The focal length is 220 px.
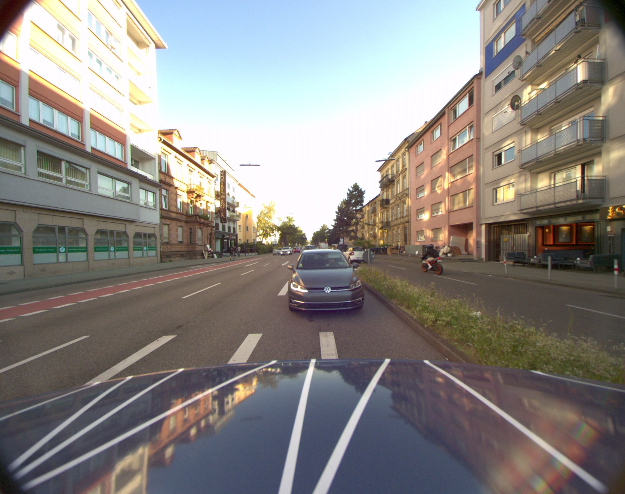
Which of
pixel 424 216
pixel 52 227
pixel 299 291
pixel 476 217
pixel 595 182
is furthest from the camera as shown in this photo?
pixel 424 216

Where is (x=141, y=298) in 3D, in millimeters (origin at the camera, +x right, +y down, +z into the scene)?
(-6219, 1777, 7939)

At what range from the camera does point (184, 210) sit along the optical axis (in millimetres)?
26985

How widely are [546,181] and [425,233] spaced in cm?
1420

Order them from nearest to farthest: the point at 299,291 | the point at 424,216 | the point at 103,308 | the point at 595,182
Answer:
1. the point at 299,291
2. the point at 103,308
3. the point at 595,182
4. the point at 424,216

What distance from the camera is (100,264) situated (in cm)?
1614

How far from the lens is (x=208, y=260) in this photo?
2716 centimetres

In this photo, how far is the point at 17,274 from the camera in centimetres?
1160

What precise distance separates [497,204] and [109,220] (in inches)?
1173

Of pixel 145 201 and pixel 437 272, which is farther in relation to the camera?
pixel 145 201

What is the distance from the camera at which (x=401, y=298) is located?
530 centimetres

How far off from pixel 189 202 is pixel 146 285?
66.6 feet

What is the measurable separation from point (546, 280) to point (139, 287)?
1846cm

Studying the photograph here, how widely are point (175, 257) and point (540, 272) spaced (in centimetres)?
3112

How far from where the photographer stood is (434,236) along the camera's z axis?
25815mm

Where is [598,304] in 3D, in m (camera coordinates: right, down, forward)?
(8.14, 1.57, 6.28)

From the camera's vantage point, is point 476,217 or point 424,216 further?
point 424,216

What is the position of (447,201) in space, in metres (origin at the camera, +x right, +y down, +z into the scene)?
(13.56, -4.82, 22.27)

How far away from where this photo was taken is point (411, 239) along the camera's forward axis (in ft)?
103

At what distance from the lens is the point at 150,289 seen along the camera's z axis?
9.65 m

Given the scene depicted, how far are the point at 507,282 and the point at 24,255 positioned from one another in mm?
24538

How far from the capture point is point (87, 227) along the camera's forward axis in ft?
49.8

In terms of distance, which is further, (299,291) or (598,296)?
(598,296)
